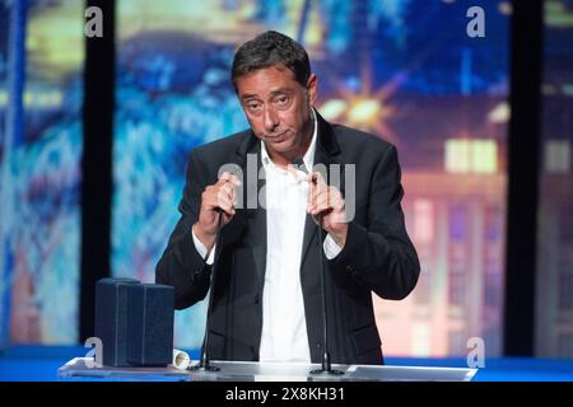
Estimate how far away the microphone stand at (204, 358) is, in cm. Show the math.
Opposite edges: (220, 213), (215, 372)
Real span ≈ 36.1 cm
Span in pixels = √((220 − 215)² + (372 − 213)²) = 159 px
Focal length ≈ 2640 px
Distance = focal length × real span ÷ span in pixels = 2640 × 36.1 ÷ 159 = 599.4 cm
